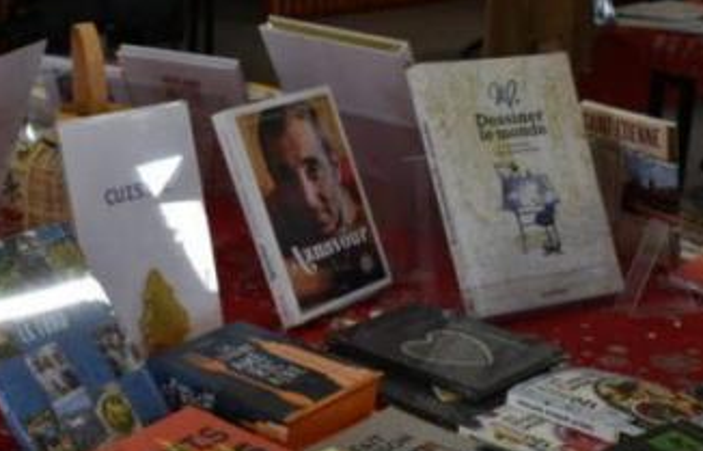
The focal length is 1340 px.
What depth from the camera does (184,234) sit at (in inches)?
65.5

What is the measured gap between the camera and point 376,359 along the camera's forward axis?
1587mm

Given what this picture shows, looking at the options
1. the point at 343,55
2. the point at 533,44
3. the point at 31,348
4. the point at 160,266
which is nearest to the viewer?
the point at 31,348

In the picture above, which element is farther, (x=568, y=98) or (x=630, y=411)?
(x=568, y=98)

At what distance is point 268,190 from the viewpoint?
174cm

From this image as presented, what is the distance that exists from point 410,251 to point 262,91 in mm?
430

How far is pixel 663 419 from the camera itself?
1472 millimetres

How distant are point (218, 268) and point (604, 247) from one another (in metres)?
0.55

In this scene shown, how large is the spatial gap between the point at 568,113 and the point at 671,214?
0.23 m

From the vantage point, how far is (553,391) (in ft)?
4.92

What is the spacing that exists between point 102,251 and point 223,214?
595 millimetres

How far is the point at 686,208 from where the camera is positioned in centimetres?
237

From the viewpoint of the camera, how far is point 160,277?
1.62 metres

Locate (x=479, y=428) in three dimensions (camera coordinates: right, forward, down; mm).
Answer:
(132, 1387, 209)

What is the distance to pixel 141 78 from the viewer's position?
6.97ft

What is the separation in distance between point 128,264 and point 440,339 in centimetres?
39

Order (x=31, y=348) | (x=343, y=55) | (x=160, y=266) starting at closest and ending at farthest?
(x=31, y=348), (x=160, y=266), (x=343, y=55)

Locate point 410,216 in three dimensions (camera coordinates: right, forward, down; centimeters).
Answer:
(9, 205, -1)

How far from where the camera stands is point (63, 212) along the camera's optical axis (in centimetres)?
177

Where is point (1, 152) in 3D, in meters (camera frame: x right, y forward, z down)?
(-0.52, 1.96, -0.11)

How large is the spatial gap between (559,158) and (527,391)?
1.73 feet

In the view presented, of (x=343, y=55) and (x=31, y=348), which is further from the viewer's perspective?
(x=343, y=55)

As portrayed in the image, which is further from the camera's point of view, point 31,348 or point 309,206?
point 309,206
